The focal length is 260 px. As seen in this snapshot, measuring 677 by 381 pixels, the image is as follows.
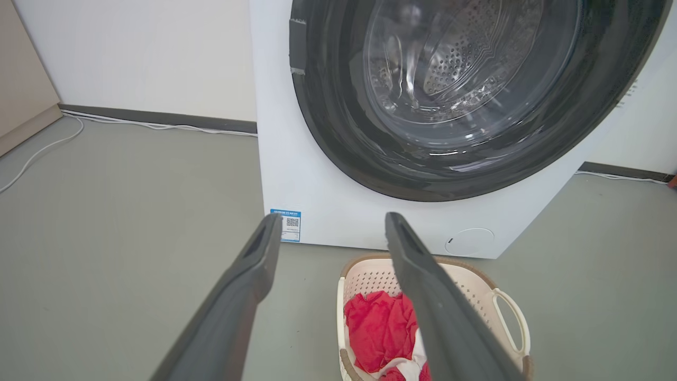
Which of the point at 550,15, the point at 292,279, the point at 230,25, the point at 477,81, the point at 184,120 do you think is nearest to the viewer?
the point at 550,15

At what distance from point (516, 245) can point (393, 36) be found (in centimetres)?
75.8

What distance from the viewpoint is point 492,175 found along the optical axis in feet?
1.682

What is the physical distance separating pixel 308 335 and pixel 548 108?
619 millimetres

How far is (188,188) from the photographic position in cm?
83.3

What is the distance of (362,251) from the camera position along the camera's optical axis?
726 mm

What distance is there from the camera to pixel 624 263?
2.730 feet

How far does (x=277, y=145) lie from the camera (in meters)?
0.512

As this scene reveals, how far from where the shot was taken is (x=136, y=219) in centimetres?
71.0

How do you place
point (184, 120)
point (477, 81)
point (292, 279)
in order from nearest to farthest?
point (477, 81) → point (292, 279) → point (184, 120)

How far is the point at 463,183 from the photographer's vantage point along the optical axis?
0.526 m

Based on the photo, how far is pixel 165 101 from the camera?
1097 mm

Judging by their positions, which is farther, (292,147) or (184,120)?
(184,120)

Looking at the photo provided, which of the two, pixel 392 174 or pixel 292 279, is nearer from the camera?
pixel 392 174

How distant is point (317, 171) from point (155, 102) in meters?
0.999

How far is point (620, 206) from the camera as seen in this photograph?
43.42 inches

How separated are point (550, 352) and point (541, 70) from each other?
0.610 meters

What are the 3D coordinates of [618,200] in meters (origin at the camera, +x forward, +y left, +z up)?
(1.135, -1.271, 0.002)

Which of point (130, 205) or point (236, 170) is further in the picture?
point (236, 170)

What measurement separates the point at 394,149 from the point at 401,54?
0.530 feet

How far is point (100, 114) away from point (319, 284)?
1.229 m

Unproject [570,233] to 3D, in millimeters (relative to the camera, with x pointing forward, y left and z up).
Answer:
(908, -828, -116)

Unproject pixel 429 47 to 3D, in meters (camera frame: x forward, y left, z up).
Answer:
(0.430, -0.150, 0.257)
